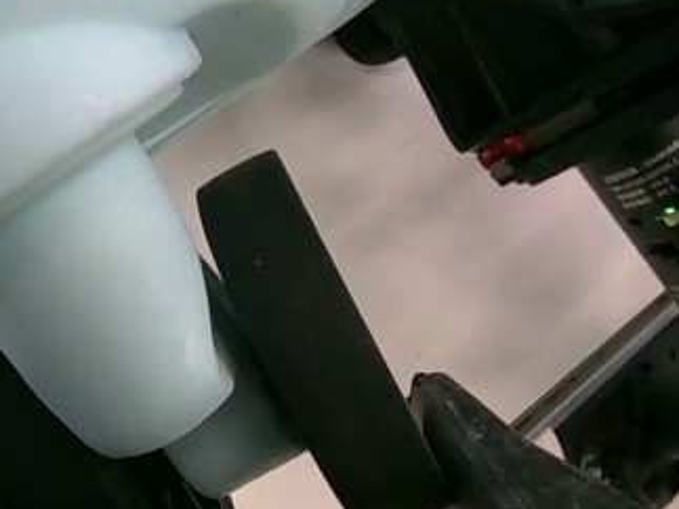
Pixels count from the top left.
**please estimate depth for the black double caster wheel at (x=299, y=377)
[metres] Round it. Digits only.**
0.10

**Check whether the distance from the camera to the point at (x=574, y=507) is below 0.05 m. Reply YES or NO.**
NO

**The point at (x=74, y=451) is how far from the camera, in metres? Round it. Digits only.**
0.09

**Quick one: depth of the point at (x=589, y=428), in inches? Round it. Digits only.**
20

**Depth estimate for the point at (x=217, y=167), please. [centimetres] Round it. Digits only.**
37

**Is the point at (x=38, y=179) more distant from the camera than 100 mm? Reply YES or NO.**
NO

